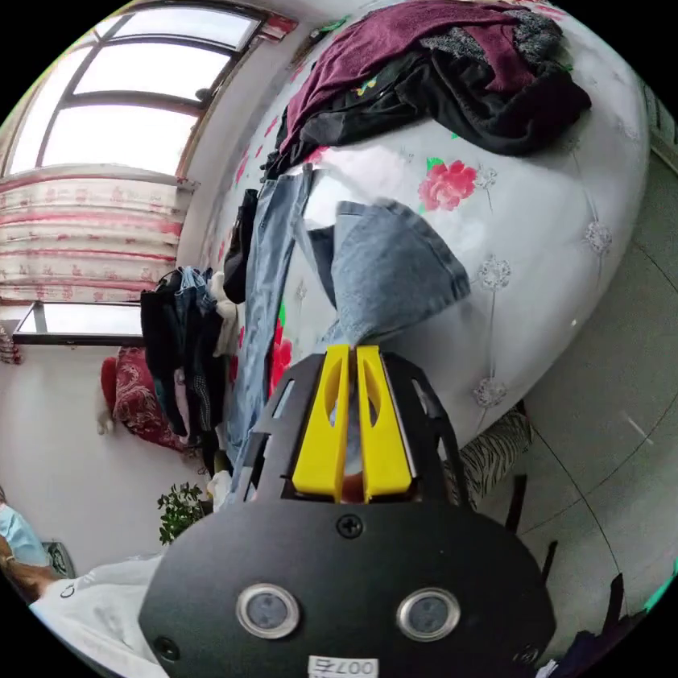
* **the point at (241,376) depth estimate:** 70.9 cm
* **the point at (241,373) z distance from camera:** 70.2 cm
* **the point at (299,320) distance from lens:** 43.6 cm
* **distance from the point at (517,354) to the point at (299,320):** 36.3 cm
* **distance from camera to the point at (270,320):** 51.9 cm
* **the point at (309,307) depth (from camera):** 41.2 cm
